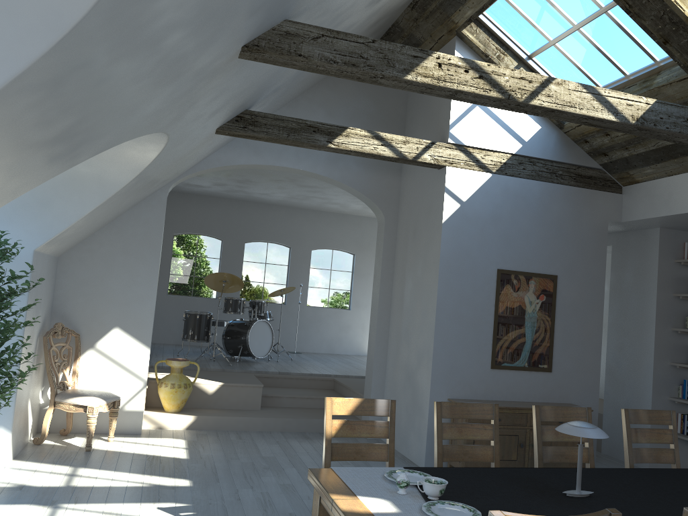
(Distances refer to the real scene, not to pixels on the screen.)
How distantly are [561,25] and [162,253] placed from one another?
8320mm

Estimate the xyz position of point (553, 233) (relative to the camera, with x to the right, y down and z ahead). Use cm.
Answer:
(228, -27, 650)

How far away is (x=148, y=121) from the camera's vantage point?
379 cm

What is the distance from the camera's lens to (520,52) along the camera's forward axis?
6308 millimetres

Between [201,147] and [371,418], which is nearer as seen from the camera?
[201,147]

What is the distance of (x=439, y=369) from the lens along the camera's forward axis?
6.05 meters

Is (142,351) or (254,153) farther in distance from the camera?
(254,153)

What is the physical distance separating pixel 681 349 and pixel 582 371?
1374mm

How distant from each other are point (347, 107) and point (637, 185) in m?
3.43

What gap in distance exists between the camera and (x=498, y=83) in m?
4.14

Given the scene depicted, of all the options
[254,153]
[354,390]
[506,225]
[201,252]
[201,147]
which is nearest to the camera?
[201,147]

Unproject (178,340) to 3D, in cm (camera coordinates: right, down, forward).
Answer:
(-320, 159, 1151)

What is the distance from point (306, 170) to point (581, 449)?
4.83 metres

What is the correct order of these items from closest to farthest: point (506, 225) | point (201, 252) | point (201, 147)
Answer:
point (201, 147) → point (506, 225) → point (201, 252)

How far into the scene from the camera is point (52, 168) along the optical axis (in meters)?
3.36

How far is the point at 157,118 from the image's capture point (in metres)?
3.87

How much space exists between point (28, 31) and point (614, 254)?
23.5 ft

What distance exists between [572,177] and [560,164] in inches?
7.8

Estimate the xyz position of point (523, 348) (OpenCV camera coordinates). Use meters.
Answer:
(1.91, 0.96, 6.33)

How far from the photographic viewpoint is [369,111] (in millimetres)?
7323

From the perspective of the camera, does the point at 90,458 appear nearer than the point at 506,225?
Yes

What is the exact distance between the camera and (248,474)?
5.32m

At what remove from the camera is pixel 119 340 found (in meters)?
6.39
